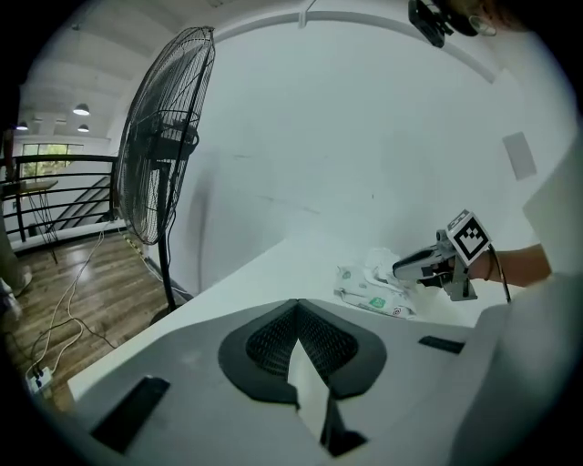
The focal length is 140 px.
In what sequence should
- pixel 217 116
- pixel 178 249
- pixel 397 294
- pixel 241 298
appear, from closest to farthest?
pixel 241 298, pixel 397 294, pixel 217 116, pixel 178 249

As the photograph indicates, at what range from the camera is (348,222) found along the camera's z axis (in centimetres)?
46.4

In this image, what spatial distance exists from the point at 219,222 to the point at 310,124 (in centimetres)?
57.7

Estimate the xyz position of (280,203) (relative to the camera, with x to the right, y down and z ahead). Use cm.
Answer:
(-5.1, -11.4, 51.7)

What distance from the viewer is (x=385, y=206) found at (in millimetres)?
420

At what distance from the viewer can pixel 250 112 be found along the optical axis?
48.2 cm

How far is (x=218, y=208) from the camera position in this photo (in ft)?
1.962

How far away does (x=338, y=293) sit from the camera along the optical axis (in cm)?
27.1

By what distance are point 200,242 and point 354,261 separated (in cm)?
75.5

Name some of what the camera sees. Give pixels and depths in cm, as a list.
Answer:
- pack (373,294): 23.8 cm

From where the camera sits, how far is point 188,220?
0.671 m

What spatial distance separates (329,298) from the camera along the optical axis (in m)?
0.255

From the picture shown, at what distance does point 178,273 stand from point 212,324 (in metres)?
1.072

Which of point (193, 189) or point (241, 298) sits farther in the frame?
point (193, 189)

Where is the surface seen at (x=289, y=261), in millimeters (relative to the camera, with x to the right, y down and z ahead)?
(-11, 77, 365)

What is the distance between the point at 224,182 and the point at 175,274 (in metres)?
0.803

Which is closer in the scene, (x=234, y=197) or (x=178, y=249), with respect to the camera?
(x=234, y=197)

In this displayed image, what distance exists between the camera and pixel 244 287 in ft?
0.730
